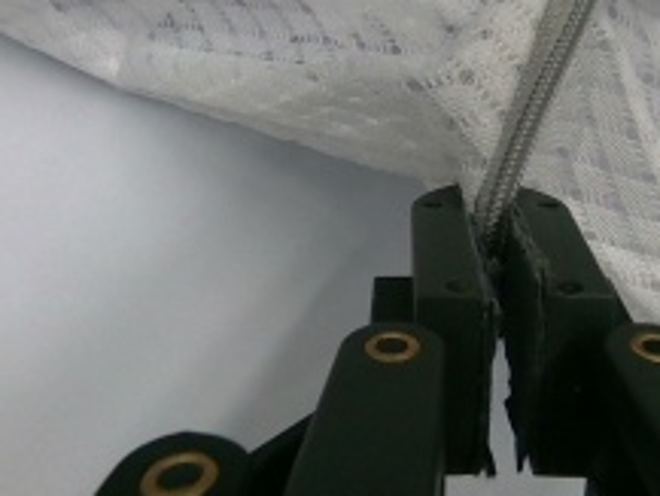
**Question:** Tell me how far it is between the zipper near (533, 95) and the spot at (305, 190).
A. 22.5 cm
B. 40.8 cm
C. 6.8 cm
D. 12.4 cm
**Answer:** C. 6.8 cm

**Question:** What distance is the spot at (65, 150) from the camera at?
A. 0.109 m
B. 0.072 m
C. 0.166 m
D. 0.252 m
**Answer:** C. 0.166 m

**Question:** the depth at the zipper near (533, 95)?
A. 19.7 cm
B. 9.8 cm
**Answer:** B. 9.8 cm

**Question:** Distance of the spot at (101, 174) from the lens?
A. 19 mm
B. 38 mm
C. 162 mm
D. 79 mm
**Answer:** C. 162 mm

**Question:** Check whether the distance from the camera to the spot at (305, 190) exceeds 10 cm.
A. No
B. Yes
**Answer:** B. Yes

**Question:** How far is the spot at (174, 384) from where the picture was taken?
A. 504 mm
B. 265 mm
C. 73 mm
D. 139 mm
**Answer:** D. 139 mm

